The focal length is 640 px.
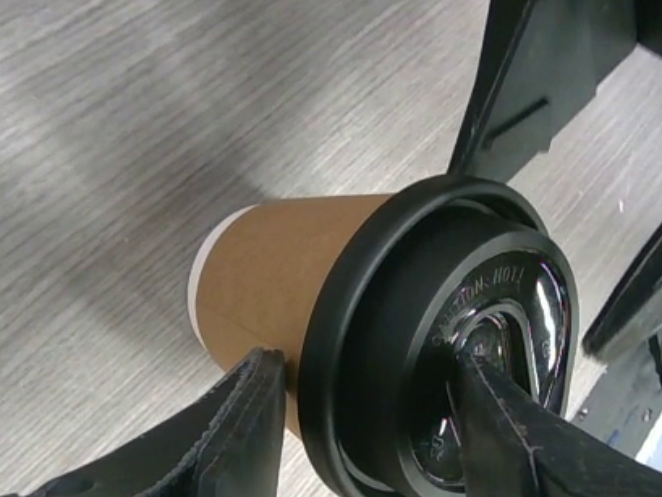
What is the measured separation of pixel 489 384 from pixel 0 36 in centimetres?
14.8

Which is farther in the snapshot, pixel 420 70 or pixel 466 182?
pixel 420 70

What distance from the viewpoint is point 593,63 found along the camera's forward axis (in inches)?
7.20

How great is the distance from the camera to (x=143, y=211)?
199 millimetres

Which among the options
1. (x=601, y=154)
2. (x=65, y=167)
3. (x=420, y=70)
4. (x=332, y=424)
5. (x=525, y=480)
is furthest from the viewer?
(x=601, y=154)

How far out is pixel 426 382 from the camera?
13.3 cm

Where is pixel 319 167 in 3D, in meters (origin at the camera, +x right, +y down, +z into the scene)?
(-0.004, -0.030, 0.239)

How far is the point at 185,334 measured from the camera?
0.21 m

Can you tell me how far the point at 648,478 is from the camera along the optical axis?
0.07 meters

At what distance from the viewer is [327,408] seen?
0.13 metres

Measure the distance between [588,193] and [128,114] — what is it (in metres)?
0.27

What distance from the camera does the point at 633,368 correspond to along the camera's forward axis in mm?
442

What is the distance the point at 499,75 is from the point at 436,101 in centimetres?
11.1

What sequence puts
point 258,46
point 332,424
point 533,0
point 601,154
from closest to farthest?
1. point 332,424
2. point 533,0
3. point 258,46
4. point 601,154

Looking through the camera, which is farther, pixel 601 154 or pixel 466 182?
pixel 601 154

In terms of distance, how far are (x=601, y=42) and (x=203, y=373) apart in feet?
0.54

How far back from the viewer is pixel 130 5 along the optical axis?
18.9 centimetres

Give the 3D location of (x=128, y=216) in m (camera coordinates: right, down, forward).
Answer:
(-0.060, -0.009, 0.197)

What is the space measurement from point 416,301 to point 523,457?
0.164ft

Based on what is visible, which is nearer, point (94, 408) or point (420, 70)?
point (94, 408)

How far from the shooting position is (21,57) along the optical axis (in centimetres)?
17.3

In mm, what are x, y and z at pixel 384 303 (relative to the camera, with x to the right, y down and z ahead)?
(11, 11, 131)

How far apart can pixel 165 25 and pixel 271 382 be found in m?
0.12
